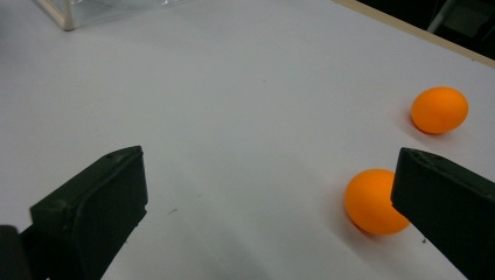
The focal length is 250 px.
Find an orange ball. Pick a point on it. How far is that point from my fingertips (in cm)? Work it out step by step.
Where the fingertips would meet: at (267, 154), depth ~ 11.2 cm
Orange ball: at (371, 212), depth ~ 14.5 cm
Forward = object depth - fingertip depth = 14.5 - 11.2 = 3.3 cm
Right of the fingertips ~ 6.3 cm
Down from the fingertips ~ 3.6 cm
Total distance = sqrt(forward**2 + right**2 + down**2) = sqrt(3.3**2 + 6.3**2 + 3.6**2) = 8.0 cm
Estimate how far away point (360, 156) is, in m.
0.203
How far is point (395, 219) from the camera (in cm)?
14.1
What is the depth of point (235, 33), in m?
0.306
